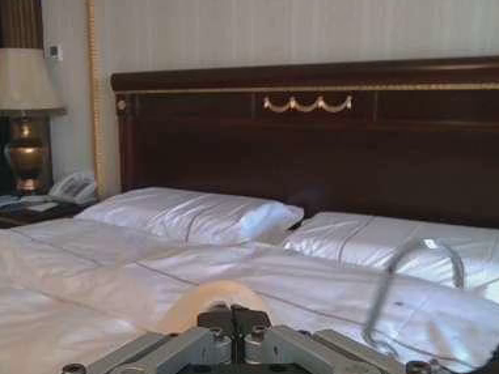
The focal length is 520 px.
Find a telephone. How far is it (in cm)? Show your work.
Location: (77, 187)
Opposite edges: (53, 188), (96, 188)
Apparent span = 96 - 53 = 43 px
Real span: about 20.6 cm
Distance from the camera = focal length * real span / apparent span = 520 * 20.6 / 43 = 249.1 cm
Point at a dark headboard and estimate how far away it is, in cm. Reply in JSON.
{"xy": [468, 141], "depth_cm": 162.4}
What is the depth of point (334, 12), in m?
1.833
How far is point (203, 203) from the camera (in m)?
2.006
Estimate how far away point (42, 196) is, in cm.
250.9
